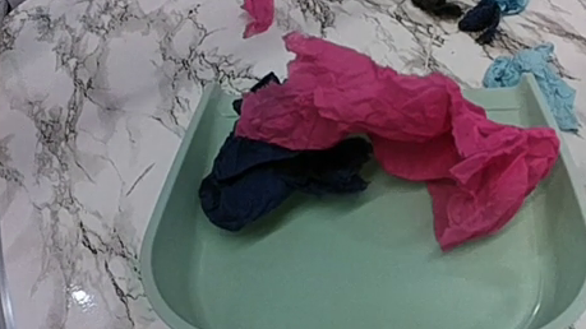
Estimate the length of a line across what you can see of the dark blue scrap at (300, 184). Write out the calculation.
Real size ≈ 5.7 cm
Endpoints: (206, 177), (364, 189)
Apparent size = sqrt((364 - 206)^2 + (189 - 177)^2) = 158 px
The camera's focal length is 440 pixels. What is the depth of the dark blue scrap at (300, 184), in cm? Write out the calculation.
Depth = focal length * real size / apparent size = 440 * 5.7 / 158 = 15.9 cm
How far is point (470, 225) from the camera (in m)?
0.132
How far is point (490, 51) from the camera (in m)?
0.307
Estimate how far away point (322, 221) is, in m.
0.152
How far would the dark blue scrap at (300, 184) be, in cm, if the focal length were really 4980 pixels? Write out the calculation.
Depth = focal length * real size / apparent size = 4980 * 5.7 / 158 = 179.7 cm
